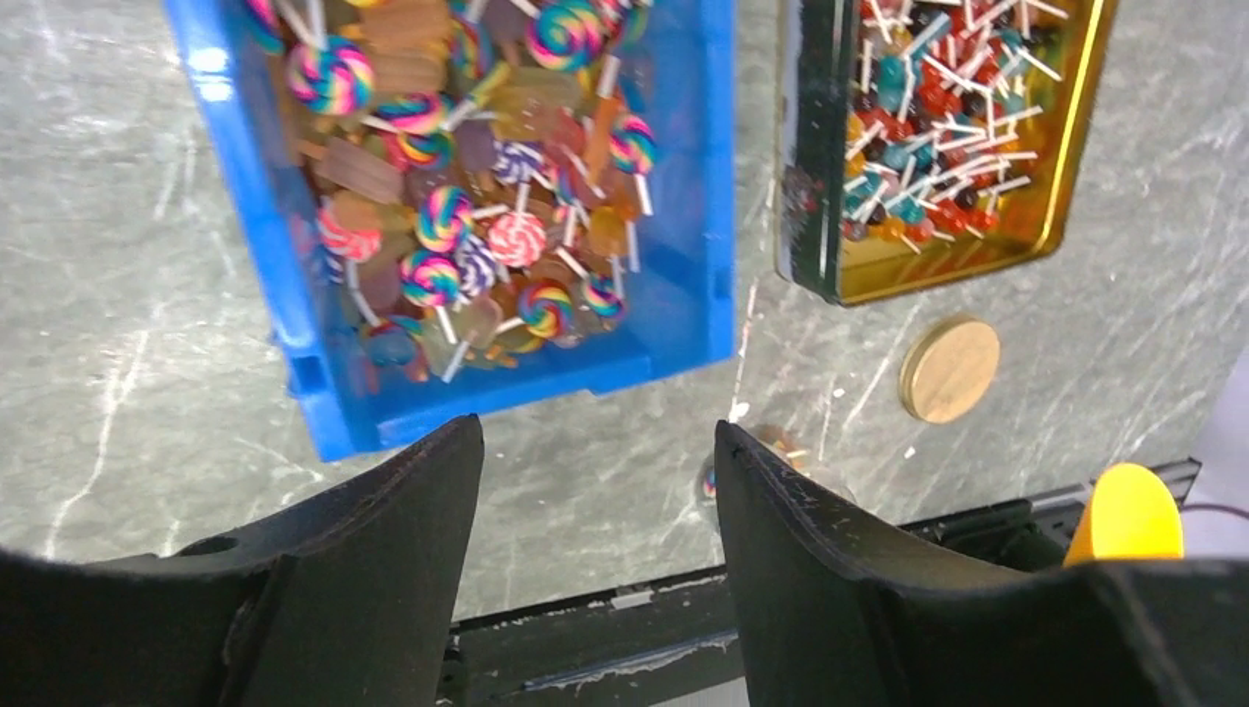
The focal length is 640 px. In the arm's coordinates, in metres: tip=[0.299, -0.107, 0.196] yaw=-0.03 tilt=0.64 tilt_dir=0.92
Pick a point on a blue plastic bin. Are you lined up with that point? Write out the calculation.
Blue plastic bin: pixel (673, 338)
Spot straight below the gripper: (473, 277)
Error right in the image ≈ 0.075 m
Error up in the image ≈ -0.021 m
Image right, in the arm's axes = (cos(yaw), sin(yaw)) = (cos(-0.03), sin(-0.03)) = (1.000, -0.030)
Image up, in the arm's axes = (-sin(yaw), cos(yaw)) = (0.030, 1.000)
Move = error right * image right + error up * image up = 0.075 * (1.000, -0.030) + (-0.021) * (0.030, 1.000) = (0.074, -0.023) m
Goal = tip + move = (0.299, -0.107) + (0.074, -0.023) = (0.373, -0.130) m
Distance to move = sqrt(0.074^2 + (-0.023)^2) = 0.077 m
Lined up (within 0.02 m)? 0.077 >= 0.02, so no
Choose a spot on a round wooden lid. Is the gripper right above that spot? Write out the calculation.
Round wooden lid: pixel (952, 357)
Spot straight below the gripper: (473, 277)
Error right in the image ≈ 0.337 m
Error up in the image ≈ -0.093 m
Image right, in the arm's axes = (cos(yaw), sin(yaw)) = (cos(-0.03), sin(-0.03)) = (1.000, -0.030)
Image up, in the arm's axes = (-sin(yaw), cos(yaw)) = (0.030, 1.000)
Move = error right * image right + error up * image up = 0.337 * (1.000, -0.030) + (-0.093) * (0.030, 1.000) = (0.334, -0.103) m
Goal = tip + move = (0.299, -0.107) + (0.334, -0.103) = (0.633, -0.210) m
Distance to move = sqrt(0.334^2 + (-0.103)^2) = 0.350 m
Lined up (within 0.02 m)? 0.350 >= 0.02, so no
